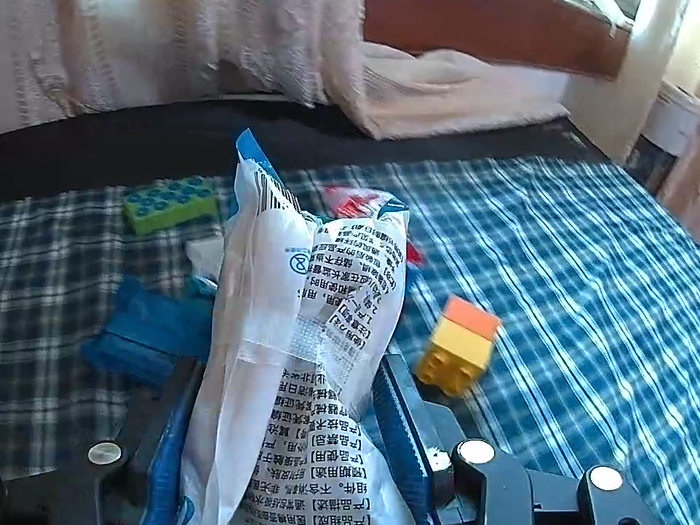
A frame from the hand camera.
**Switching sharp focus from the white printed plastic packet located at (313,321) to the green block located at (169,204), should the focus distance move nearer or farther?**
farther

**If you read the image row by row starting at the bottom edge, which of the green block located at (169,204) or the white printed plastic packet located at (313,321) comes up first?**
the white printed plastic packet

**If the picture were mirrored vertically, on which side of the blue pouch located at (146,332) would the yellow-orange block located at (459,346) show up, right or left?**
right

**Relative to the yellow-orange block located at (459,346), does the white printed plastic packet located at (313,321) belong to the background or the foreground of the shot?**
the foreground

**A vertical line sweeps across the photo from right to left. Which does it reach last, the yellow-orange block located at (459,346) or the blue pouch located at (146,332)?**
the blue pouch

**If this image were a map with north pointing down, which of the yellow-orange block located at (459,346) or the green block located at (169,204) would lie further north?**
the yellow-orange block

